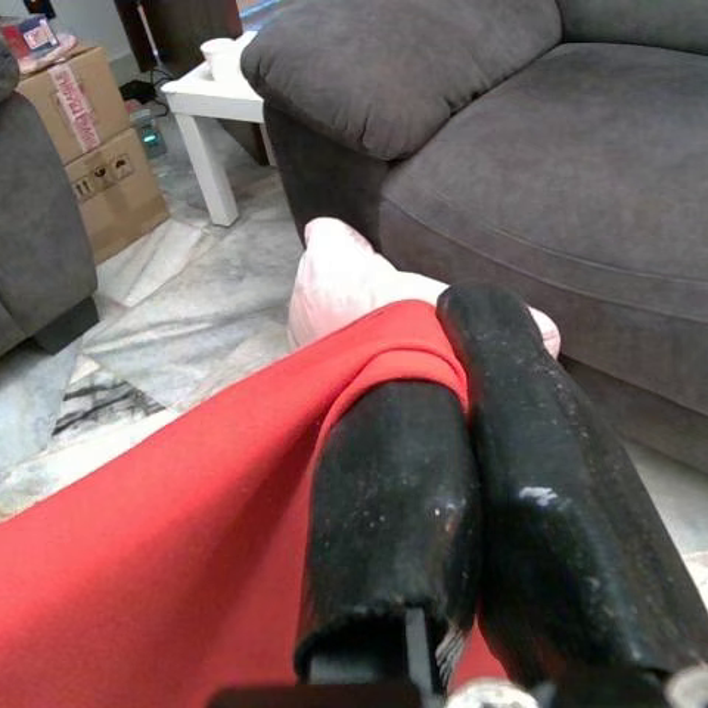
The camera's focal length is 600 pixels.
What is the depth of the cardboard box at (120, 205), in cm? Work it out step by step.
True span ~ 21.2 cm
Edges: (97, 149), (134, 240)
Apparent span = sqrt((134 - 97)**2 + (240 - 149)**2) = 98 px
Depth = focal length * true span / apparent span = 600 * 21.2 / 98 = 129.8 cm
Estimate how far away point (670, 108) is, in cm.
75.0
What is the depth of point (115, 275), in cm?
132.3
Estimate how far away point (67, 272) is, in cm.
109.7
